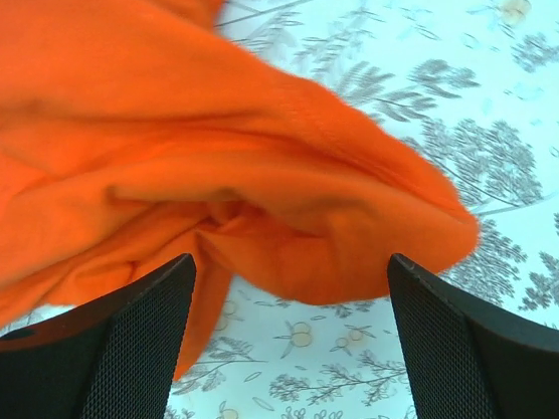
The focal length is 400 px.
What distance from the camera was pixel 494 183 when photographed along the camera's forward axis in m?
0.194

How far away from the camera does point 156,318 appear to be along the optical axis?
4.35 inches

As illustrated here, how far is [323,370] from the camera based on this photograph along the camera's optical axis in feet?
0.723

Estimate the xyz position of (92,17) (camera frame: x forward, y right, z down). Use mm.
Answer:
(152, -71, -73)

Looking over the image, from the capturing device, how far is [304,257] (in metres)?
0.174

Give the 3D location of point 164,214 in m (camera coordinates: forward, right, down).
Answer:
(0.188, -0.054, 0.002)

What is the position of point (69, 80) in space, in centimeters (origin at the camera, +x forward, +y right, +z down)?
(16.2, -8.5, -5.2)

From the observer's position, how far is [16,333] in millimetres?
78

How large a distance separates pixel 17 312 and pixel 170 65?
0.165 meters

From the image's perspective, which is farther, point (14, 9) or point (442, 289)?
point (14, 9)

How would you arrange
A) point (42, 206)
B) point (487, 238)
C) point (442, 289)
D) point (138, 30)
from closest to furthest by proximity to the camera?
point (442, 289), point (138, 30), point (42, 206), point (487, 238)

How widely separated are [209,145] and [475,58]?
5.20 inches

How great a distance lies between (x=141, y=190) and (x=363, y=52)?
121mm

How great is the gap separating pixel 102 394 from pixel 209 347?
5.86 inches

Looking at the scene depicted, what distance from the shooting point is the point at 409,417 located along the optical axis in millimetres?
221

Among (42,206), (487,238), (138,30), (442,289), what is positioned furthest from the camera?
(487,238)

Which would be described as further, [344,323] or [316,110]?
[344,323]

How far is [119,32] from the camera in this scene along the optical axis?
0.152 metres

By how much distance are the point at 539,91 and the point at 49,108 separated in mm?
224

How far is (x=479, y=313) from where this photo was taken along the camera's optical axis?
0.087m

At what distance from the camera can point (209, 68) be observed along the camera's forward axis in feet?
0.500

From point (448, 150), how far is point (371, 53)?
6.1 cm

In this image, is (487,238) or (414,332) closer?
(414,332)
